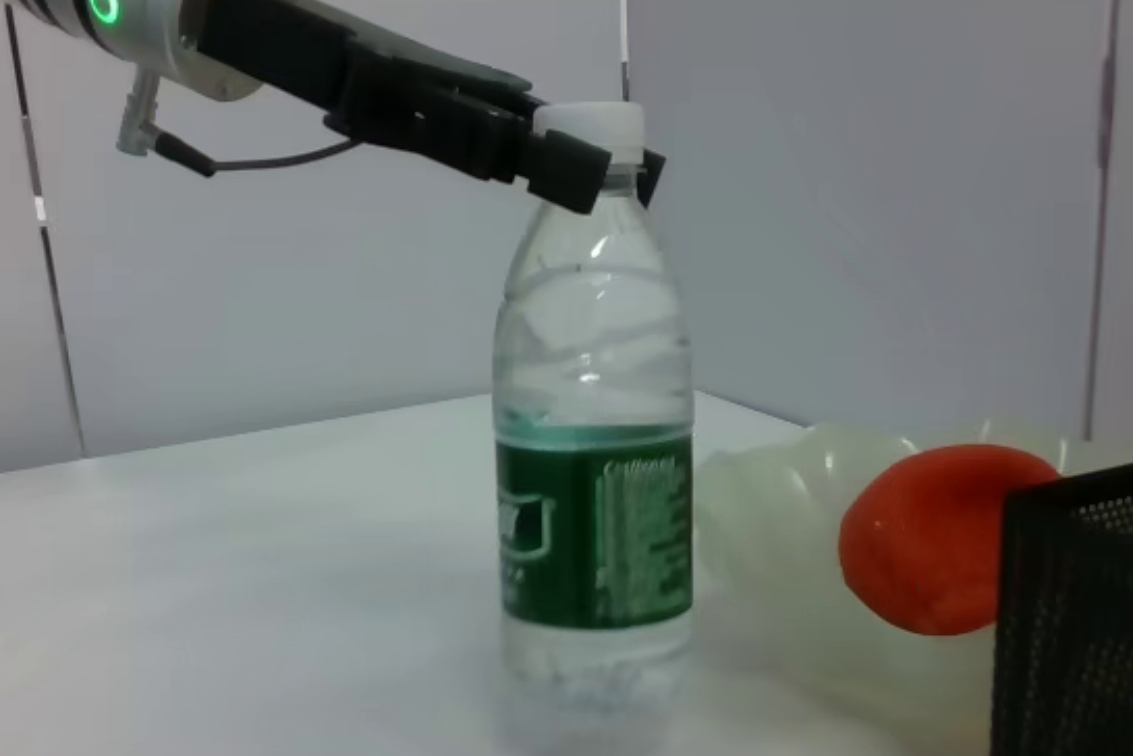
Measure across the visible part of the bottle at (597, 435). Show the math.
Real size ≈ 6.1 cm
Endpoints: (496, 435), (689, 435)
Size in the image = 689 − 496 = 193 px
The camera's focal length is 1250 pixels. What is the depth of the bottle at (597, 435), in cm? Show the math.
Depth = focal length × real size / size in the image = 1250 × 6.1 / 193 = 39.5 cm
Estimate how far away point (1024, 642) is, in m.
0.314
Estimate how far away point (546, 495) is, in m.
0.391
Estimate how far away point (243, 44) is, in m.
0.386
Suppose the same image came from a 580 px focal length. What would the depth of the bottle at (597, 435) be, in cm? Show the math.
Depth = focal length × real size / size in the image = 580 × 6.1 / 193 = 18.3 cm
